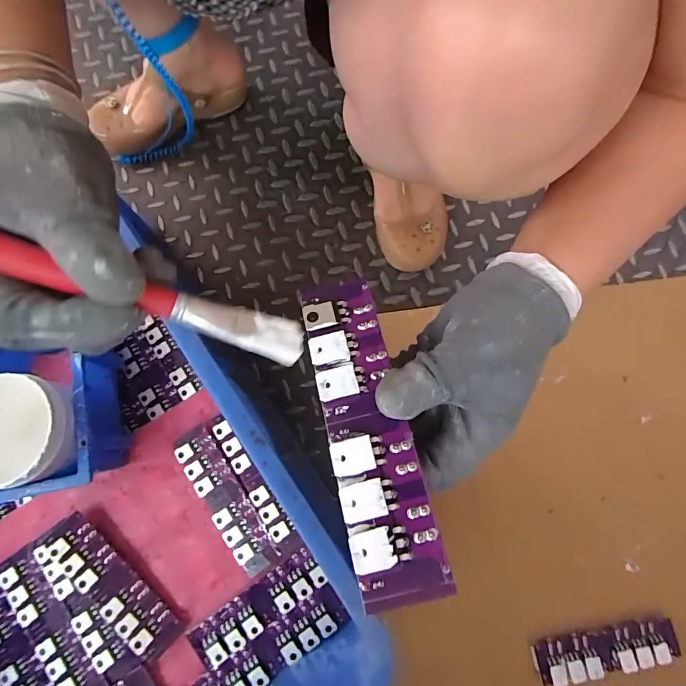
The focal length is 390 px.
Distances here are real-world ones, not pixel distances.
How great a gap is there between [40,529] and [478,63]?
53.8 cm

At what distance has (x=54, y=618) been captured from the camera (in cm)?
38.3

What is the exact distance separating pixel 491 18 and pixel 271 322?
0.157 m

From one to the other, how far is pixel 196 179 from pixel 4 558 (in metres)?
0.518

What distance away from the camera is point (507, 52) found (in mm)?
154

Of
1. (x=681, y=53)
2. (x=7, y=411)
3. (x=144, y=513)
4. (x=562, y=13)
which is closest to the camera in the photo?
(x=562, y=13)

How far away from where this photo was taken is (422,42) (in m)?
0.170

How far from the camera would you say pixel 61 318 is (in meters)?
0.153

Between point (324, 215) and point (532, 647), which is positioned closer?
point (532, 647)

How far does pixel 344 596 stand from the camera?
0.924 feet

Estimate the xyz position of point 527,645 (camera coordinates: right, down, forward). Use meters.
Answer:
(0.206, 0.338, 0.440)

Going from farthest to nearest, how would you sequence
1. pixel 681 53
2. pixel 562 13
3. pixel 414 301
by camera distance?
pixel 414 301, pixel 681 53, pixel 562 13

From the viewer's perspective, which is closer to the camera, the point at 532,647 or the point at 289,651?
the point at 289,651

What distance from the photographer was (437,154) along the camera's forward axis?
0.203 m

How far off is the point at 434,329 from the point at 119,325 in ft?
0.541

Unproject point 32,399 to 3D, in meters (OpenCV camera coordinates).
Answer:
(-0.300, 0.054, 0.382)

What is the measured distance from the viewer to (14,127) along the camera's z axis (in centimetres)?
17.3

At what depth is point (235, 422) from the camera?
0.318 m

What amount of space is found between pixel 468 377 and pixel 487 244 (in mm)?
422

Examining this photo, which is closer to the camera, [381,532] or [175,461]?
[381,532]

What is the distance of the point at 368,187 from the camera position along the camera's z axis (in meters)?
0.579

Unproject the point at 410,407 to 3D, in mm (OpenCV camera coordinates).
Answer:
(32, 30, 186)

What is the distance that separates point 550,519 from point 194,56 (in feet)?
2.393
